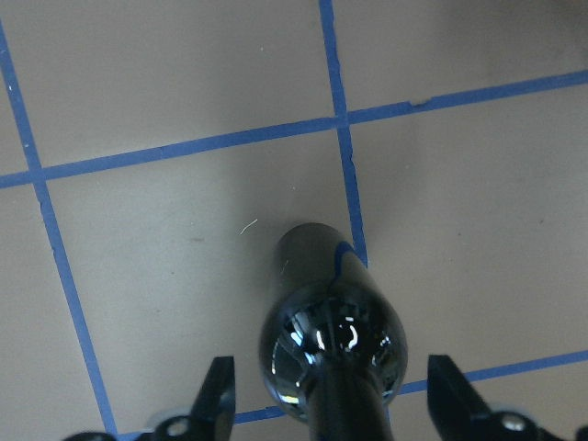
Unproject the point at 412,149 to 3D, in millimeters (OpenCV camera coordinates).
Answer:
(90, -56, 336)

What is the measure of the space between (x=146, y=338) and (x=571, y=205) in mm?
372

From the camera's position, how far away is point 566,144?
339 millimetres

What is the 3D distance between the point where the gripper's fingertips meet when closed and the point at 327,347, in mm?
22

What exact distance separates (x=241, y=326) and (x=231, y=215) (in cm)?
9.7

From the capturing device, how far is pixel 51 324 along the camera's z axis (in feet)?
1.170

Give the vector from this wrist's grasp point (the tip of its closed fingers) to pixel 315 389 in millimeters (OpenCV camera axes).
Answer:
(-5, 9, 8)

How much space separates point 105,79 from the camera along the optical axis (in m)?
0.319

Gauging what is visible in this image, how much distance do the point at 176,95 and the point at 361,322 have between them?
22.8 centimetres

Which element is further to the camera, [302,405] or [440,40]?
[440,40]

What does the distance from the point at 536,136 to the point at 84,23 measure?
35.6 cm

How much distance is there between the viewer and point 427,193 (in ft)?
1.128

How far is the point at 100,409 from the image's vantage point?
37.4cm

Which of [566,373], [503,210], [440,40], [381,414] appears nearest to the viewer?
[381,414]

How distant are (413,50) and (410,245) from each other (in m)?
0.153

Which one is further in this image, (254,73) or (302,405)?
(254,73)

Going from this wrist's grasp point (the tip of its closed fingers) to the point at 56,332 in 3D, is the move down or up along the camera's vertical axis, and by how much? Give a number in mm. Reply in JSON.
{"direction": "down", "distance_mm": 37}

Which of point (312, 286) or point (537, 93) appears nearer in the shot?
point (312, 286)

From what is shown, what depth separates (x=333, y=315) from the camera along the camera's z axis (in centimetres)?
19.0

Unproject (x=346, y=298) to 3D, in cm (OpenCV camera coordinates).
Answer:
(2.2, 3.6, 19.6)

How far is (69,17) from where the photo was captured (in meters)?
0.310

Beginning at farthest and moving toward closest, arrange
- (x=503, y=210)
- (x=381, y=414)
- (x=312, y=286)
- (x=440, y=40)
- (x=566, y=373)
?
(x=566, y=373) > (x=503, y=210) > (x=440, y=40) > (x=312, y=286) > (x=381, y=414)

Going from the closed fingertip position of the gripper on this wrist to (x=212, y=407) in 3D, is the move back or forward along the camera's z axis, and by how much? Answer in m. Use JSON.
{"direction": "back", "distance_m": 0.042}

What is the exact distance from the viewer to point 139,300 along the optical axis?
0.355 metres

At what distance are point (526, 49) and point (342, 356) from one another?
28.4 centimetres

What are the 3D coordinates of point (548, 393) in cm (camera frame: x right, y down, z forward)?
(22.7, 15.8, 38.4)

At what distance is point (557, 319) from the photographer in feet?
1.212
